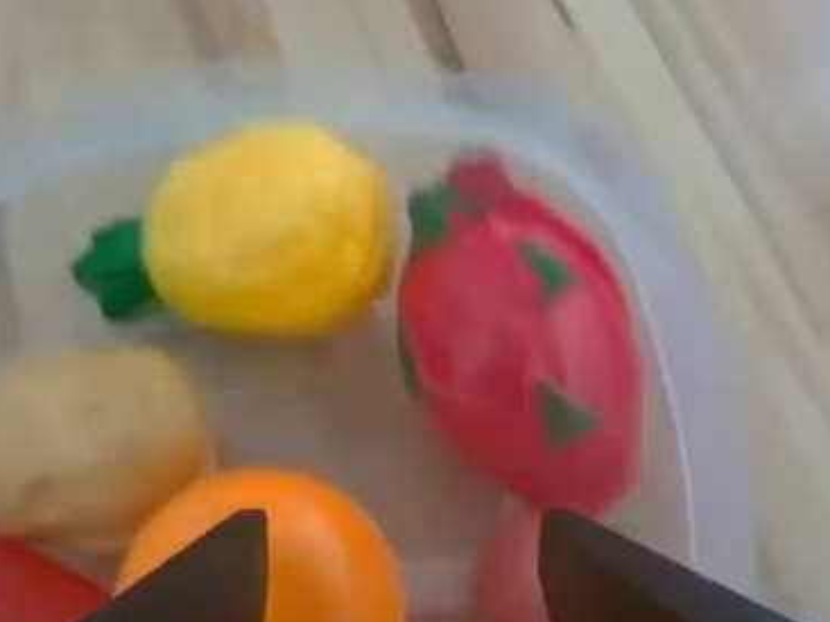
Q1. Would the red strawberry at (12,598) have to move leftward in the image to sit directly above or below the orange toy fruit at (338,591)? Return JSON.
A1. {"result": "no"}

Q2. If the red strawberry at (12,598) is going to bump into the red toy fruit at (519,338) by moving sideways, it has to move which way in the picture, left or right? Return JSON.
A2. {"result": "right"}

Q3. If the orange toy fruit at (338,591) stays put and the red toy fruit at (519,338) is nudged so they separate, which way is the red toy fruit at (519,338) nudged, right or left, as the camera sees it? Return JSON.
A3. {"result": "right"}

